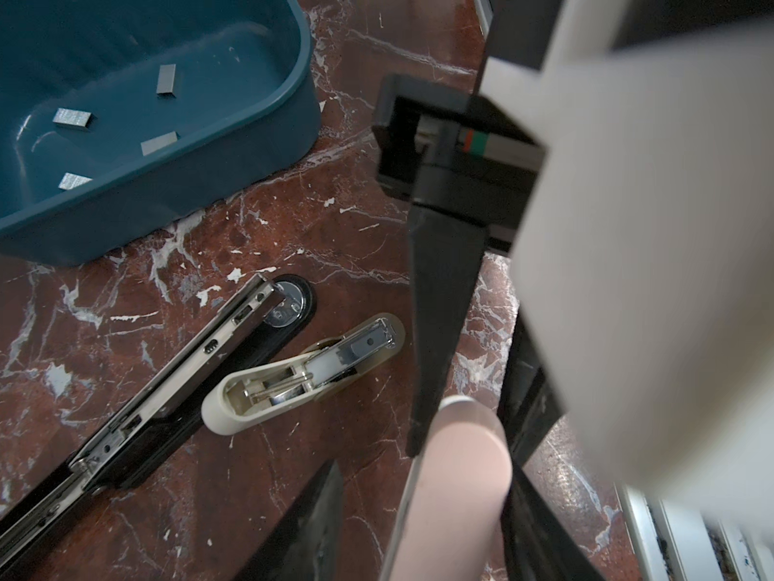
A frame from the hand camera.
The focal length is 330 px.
- right or left: to end up in the horizontal centre of the frame, which way does the long black stapler at [157, 402] move?
- Right.
- Which horizontal direction in the frame should the gripper slide to get away from the pink stapler at [458, 478]?
- Left.
- Would the gripper fingertips be able to reach the cream stapler at [303, 372] by moving at most 2 in in a straight line? Yes or no?
- No.
- The pink stapler at [458, 478]: which way does the blue tub at [183, 201] have to move to get there, right or left?
- Right.
- What's the vertical direction in the image for the gripper to approach the blue tub at [183, 201]?
- Up.
- Which way does the blue tub at [183, 201] have to go in the picture to reach the long black stapler at [157, 402]? Up or down?
- Down.
- In the image, does the pink stapler at [458, 478] appear up or down from the blue tub at [183, 201]?
- Down.
- With the long black stapler at [157, 402] as the destination, does the pink stapler at [458, 478] travel closer to the camera or farther from the camera?
- Farther.
